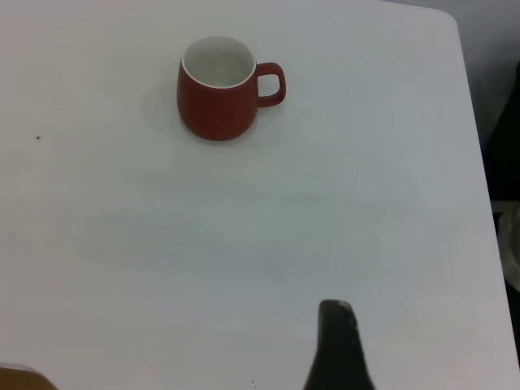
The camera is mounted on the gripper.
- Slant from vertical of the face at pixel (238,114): 4°
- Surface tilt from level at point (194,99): 84°
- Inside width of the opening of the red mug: 75 mm
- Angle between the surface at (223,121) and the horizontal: 84°
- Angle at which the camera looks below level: 59°
